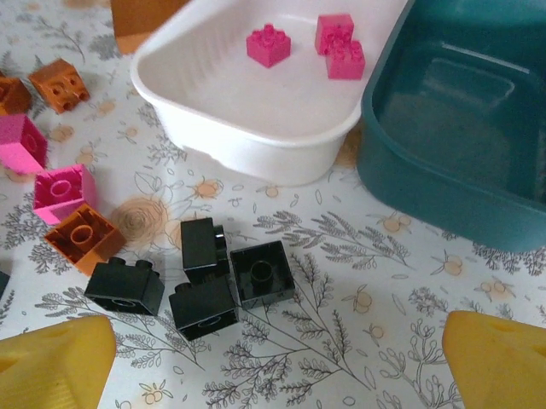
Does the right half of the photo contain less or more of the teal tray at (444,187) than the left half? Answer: More
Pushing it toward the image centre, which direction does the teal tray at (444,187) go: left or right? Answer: Left
